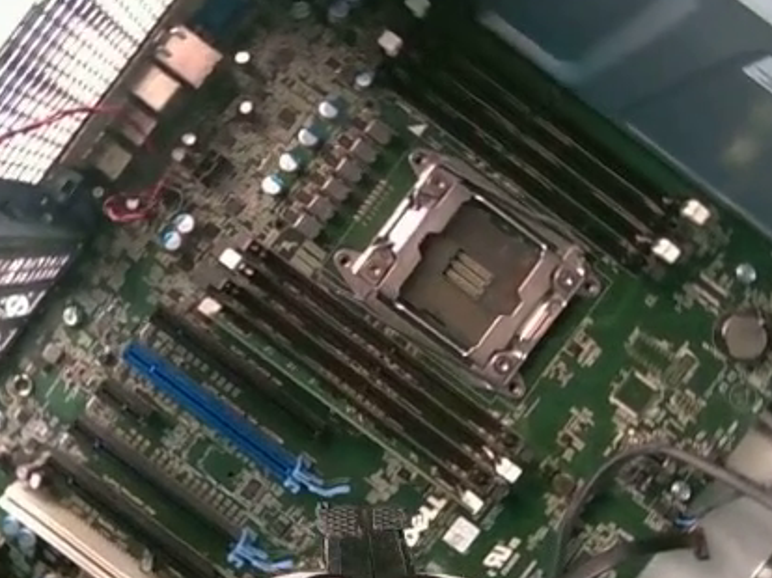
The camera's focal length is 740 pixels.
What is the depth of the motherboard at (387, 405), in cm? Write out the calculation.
True size ≈ 25.5 cm
Opposite edges: (110, 181), (552, 539)
Size in pixels = √((552 - 110)² + (539 - 181)²) = 569 px
Depth = focal length × true size / size in pixels = 740 × 25.5 / 569 = 33.2 cm
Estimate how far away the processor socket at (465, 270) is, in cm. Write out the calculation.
True size ≈ 8.5 cm
Opposite edges: (390, 217), (546, 329)
Size in pixels = √((546 - 390)² + (329 - 217)²) = 192 px
Depth = focal length × true size / size in pixels = 740 × 8.5 / 192 = 32.8 cm
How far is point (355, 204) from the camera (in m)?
0.33
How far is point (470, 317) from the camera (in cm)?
32.6
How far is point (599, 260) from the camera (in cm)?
32.8
